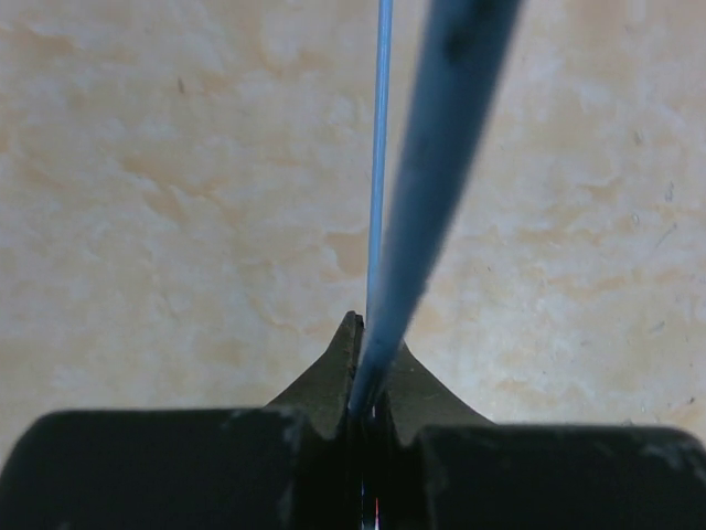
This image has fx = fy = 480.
Of the two, point x=49, y=452 and point x=381, y=35, which one is farther back?
Point x=381, y=35.

Roughly how far is point x=589, y=380 from point x=49, y=452 in the actual scene? Say it as you would aloud.
Twelve inches.

Range to point x=589, y=380? Say it as you would aloud.
Eleven inches.

